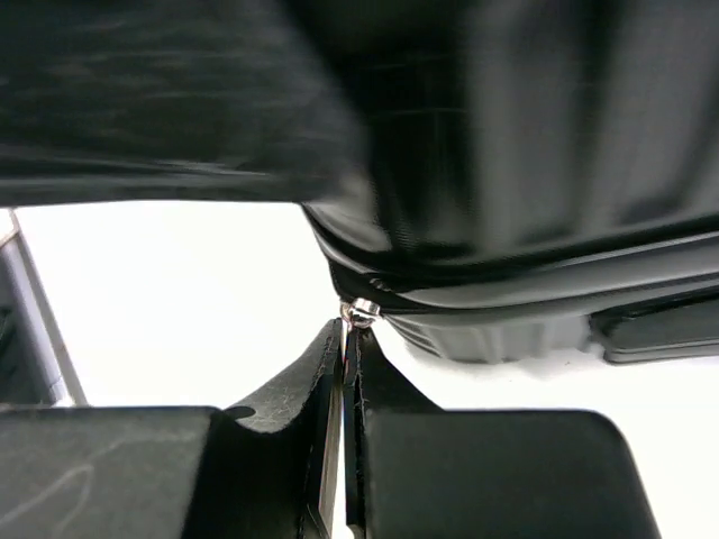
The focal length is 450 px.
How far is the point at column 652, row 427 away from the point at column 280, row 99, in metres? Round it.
~0.20m
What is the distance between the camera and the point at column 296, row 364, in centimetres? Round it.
~10cm
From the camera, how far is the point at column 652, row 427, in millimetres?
~187mm
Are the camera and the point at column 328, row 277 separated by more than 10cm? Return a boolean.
true
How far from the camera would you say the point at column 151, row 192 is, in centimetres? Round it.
~6cm
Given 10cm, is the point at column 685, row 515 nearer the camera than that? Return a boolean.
false
